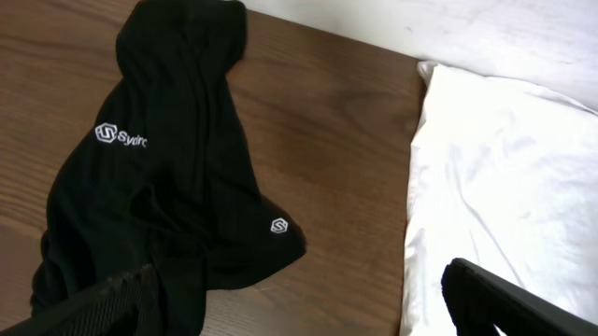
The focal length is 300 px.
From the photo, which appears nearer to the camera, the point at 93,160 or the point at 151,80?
the point at 93,160

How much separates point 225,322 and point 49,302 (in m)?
0.165

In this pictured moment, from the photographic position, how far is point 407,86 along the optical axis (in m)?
0.405

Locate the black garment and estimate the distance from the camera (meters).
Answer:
(169, 188), 0.318 meters

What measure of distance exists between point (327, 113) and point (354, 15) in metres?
0.126

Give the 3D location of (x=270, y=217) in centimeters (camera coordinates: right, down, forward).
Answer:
(-3.4, 5.5, 33.6)

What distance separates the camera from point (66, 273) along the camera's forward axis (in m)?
0.289

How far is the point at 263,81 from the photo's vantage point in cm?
39.1

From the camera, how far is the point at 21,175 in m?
0.337

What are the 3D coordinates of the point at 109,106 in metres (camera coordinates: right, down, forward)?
(-0.221, -0.071, 0.348)

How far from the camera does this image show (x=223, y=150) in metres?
0.347

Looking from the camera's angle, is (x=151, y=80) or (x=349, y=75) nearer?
(x=151, y=80)

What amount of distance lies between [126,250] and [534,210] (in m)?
0.473

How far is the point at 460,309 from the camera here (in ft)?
0.281

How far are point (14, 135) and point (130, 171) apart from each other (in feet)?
0.500

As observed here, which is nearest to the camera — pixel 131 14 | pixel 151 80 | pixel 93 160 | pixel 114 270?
pixel 114 270

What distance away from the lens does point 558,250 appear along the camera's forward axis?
0.363 meters

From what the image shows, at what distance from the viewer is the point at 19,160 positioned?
0.341 metres
